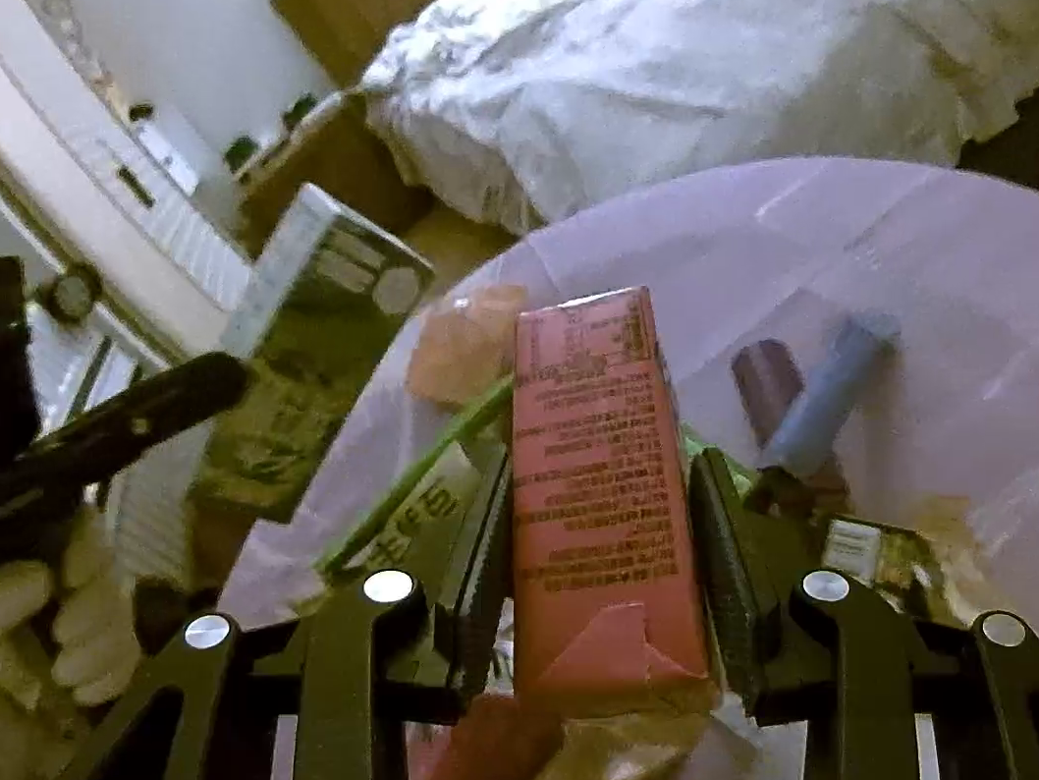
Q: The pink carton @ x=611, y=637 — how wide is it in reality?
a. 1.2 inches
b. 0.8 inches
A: a
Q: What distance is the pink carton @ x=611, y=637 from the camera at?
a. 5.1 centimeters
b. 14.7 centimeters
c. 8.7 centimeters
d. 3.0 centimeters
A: c
